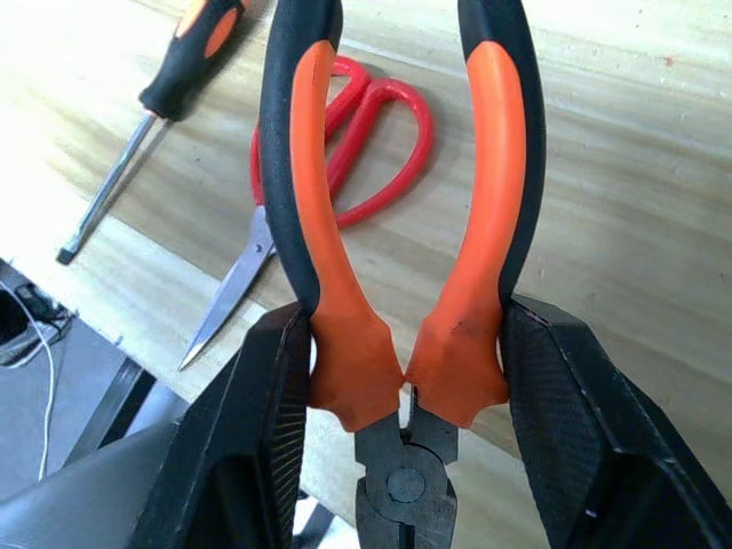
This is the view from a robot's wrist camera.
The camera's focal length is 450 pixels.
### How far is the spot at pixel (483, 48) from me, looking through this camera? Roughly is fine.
Close to 8 cm.

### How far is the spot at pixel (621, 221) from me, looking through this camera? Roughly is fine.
Close to 17 cm.

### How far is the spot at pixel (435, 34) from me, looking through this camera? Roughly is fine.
Close to 21 cm.

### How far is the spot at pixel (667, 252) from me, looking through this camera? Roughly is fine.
Close to 16 cm.

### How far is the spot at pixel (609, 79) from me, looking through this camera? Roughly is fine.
Close to 19 cm.

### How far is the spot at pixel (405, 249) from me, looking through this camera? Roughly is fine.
Close to 19 cm.

